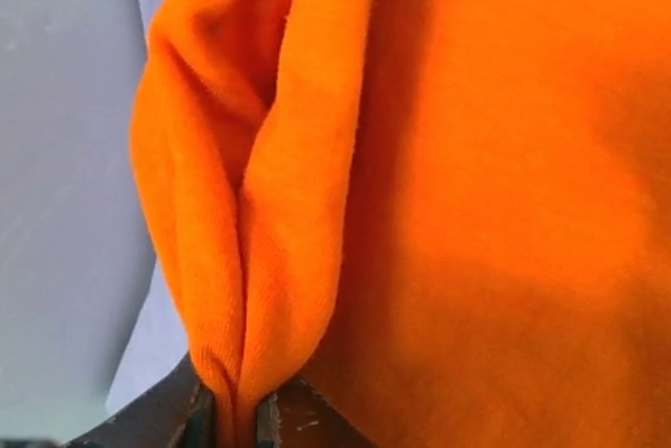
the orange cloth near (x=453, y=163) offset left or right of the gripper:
right 0.050 m
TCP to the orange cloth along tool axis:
0.034 m
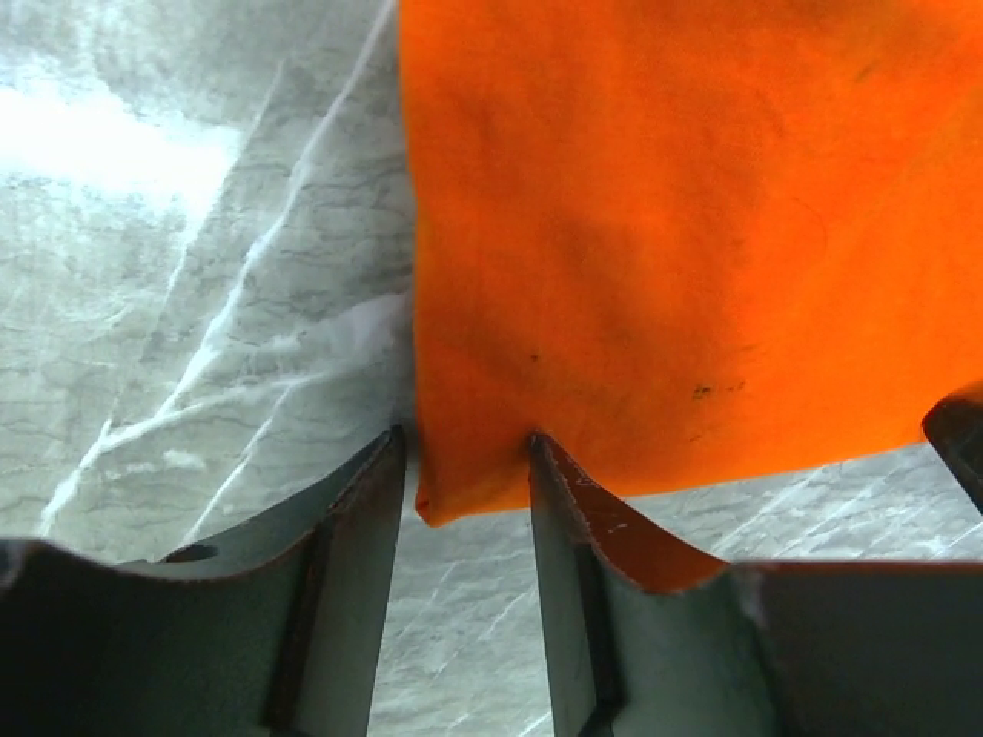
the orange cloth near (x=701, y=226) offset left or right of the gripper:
right 0.049 m
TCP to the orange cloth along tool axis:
0.021 m
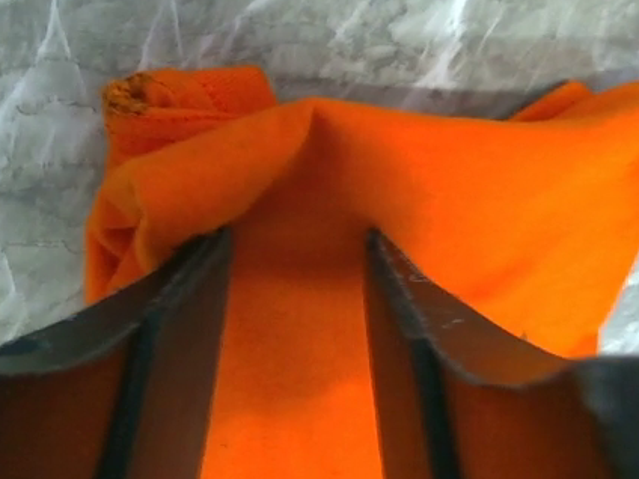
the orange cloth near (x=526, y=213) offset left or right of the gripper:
right 0.067 m
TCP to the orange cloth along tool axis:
0.021 m
